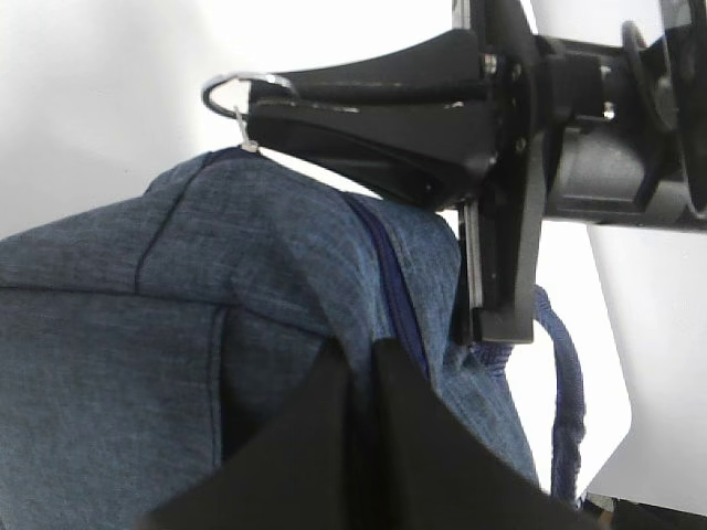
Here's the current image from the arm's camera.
Operator: what depth is the point at (297,406) at
Answer in mm. Roughly is fine. Leave out the unit.
Robot: 87
Operator: the point at (24,134) further from lens than the point at (441,484)
(Y/N)
Robot: Y
Operator: Could you work out the distance between the point at (587,475) and the point at (641,431), in mm? Roughly is fine. Leave out the unit.
Robot: 174
